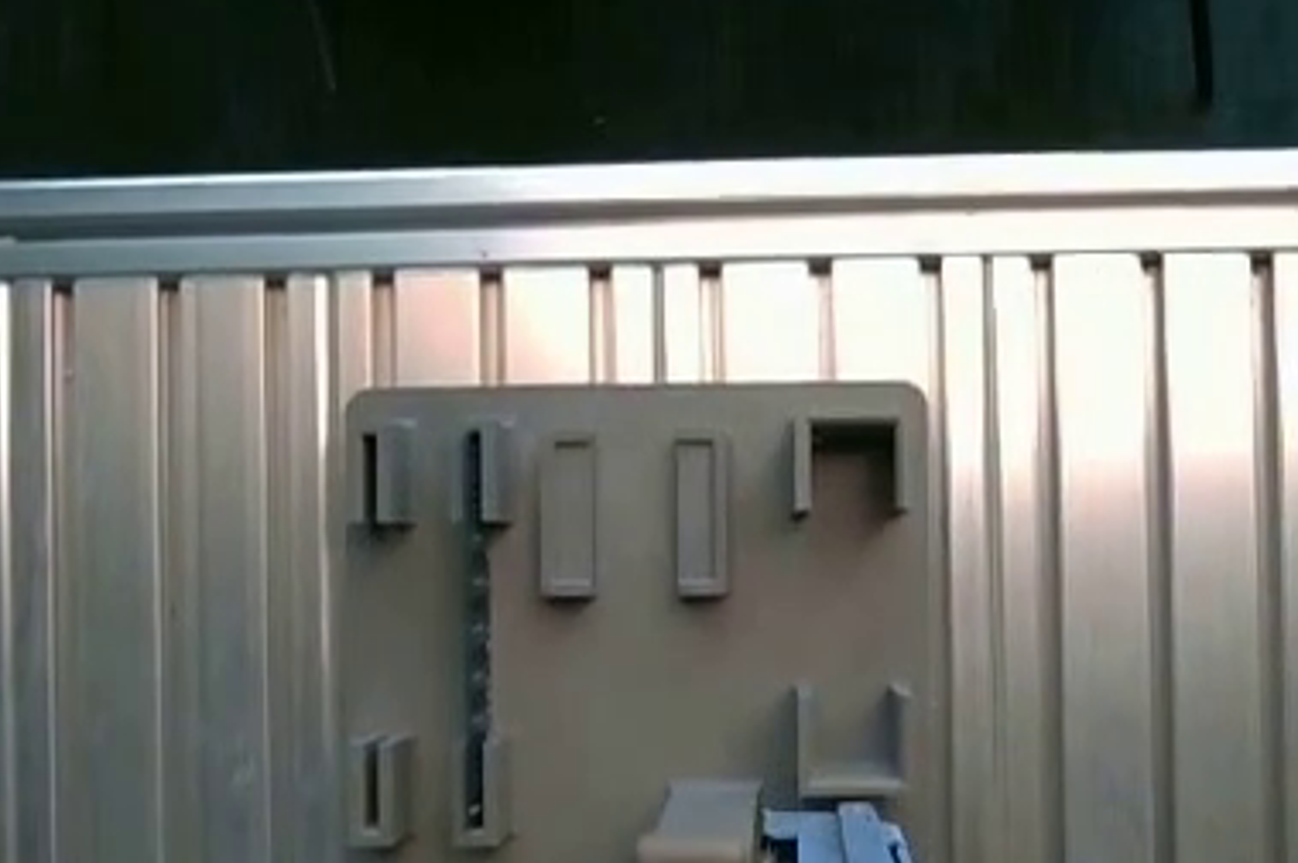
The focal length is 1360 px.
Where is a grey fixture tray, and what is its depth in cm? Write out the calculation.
Position in the image: (642, 614)
Edges: (344, 698), (940, 690)
Size in pixels = sqrt((940 - 344)^2 + (698 - 690)^2) = 596 px
Physical size ≈ 21.0 cm
Depth = focal length * physical size / size in pixels = 1360 * 21.0 / 596 = 47.9 cm
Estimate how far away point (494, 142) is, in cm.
129.6
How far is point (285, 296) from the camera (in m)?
0.492
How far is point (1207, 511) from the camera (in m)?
0.485
